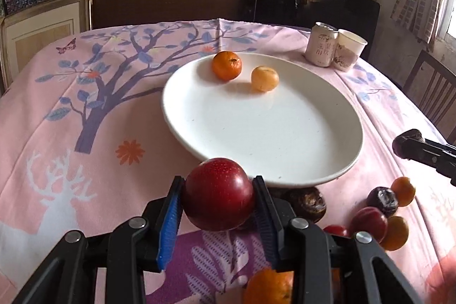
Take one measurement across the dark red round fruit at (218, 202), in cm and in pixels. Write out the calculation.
Actual size ≈ 3.7 cm
Edges: (212, 158), (222, 231)
Size in the image = √((222 - 212)² + (231 - 158)²) = 74 px
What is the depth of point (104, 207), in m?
0.173
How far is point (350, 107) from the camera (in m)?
0.267
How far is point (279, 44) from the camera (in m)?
0.491
